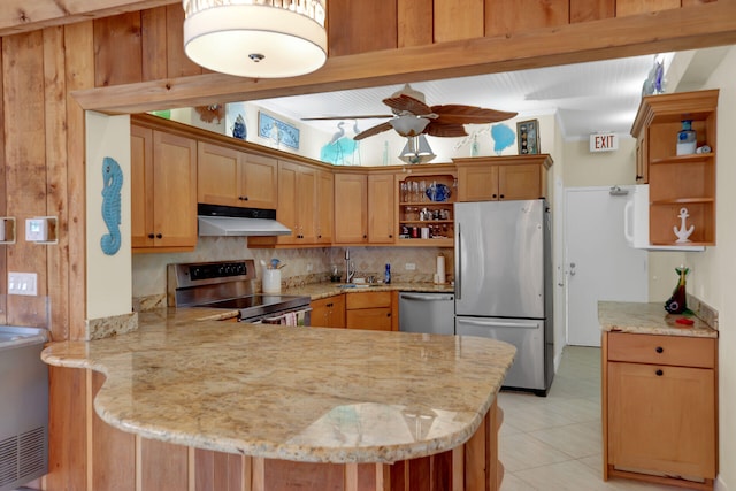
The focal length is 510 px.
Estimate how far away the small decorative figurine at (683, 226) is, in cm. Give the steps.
Edges: (687, 209), (676, 243)
Real span ≈ 21.0 cm
Span in the image = √((687 − 676)² + (243 − 209)²) = 36 px
Distance from the camera = focal length × real span ÷ span in the image = 510 × 21.0 ÷ 36 = 297.5 cm
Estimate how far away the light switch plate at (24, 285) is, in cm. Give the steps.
Edges: (7, 283), (37, 283)
Real span ≈ 14.7 cm
Span in the image = 37 − 7 = 30 px
Distance from the camera = focal length × real span ÷ span in the image = 510 × 14.7 ÷ 30 = 249.9 cm
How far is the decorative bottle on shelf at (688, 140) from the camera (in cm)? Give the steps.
Edges: (686, 119), (686, 155)
Real span ≈ 20.3 cm
Span in the image = 155 − 119 = 36 px
Distance from the camera = focal length × real span ÷ span in the image = 510 × 20.3 ÷ 36 = 287.6 cm
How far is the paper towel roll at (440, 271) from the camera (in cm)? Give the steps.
Edges: (440, 254), (441, 284)
Real span ≈ 32.9 cm
Span in the image = √((441 − 440)² + (284 − 254)²) = 30 px
Distance from the camera = focal length × real span ÷ span in the image = 510 × 32.9 ÷ 30 = 559.3 cm
